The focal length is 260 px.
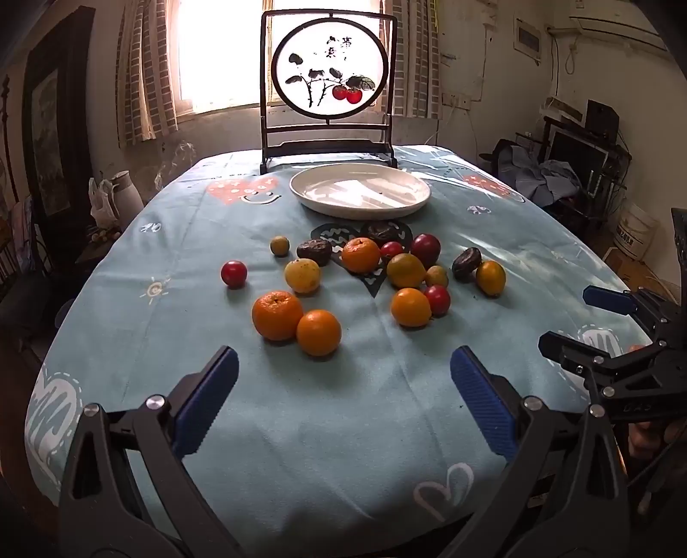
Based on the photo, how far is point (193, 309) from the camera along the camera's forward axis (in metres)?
0.252

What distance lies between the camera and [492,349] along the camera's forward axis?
21.6 cm

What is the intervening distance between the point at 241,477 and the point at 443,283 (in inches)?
10.38

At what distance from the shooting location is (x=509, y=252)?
347mm

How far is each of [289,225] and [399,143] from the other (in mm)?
1138

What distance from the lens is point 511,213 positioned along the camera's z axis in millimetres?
456

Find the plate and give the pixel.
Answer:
(360, 190)

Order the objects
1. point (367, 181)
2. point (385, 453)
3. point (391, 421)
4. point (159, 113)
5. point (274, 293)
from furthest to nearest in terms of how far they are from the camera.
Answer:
point (159, 113)
point (367, 181)
point (274, 293)
point (391, 421)
point (385, 453)

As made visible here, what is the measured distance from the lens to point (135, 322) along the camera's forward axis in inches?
8.81

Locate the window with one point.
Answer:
(223, 56)

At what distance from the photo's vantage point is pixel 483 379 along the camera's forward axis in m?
0.081

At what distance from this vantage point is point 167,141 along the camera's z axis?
1.021 metres

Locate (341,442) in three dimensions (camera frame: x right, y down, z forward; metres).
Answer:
(-0.001, 0.117, 0.154)

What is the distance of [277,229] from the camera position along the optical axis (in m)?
0.382

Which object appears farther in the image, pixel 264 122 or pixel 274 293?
pixel 264 122

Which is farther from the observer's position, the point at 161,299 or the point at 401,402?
the point at 161,299

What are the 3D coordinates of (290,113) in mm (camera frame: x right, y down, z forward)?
(-262, -781, 1111)

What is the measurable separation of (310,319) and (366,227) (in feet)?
0.718

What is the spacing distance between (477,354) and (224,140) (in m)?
1.363
